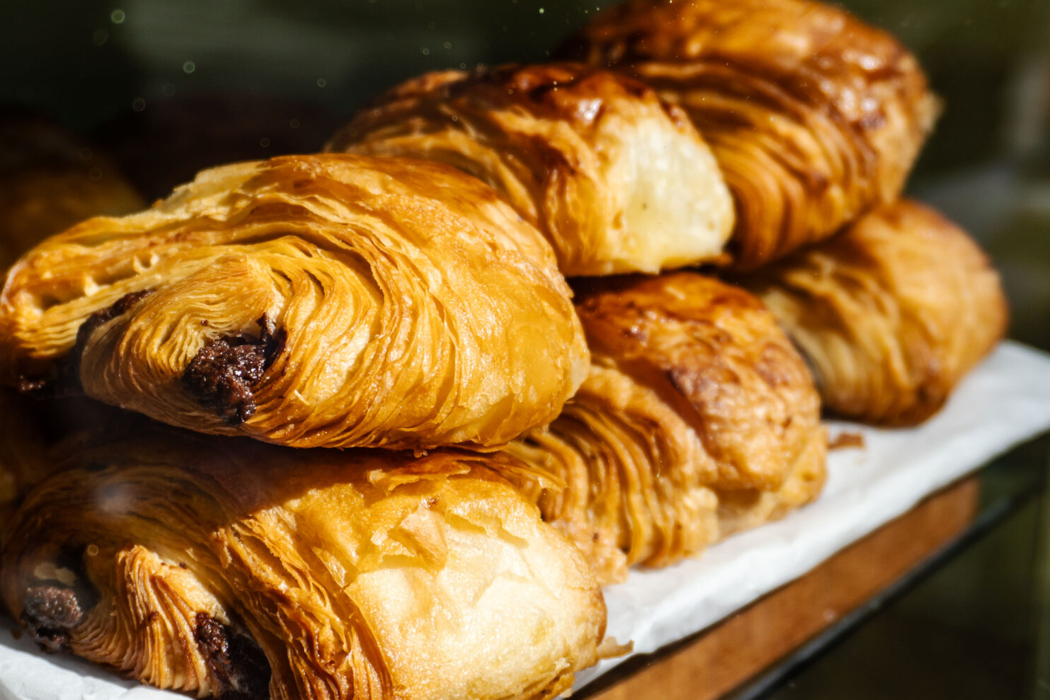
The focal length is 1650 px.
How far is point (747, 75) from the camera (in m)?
0.436
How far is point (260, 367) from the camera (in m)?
0.299
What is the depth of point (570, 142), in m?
0.376
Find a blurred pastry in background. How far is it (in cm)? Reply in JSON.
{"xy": [566, 160], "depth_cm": 37.3}
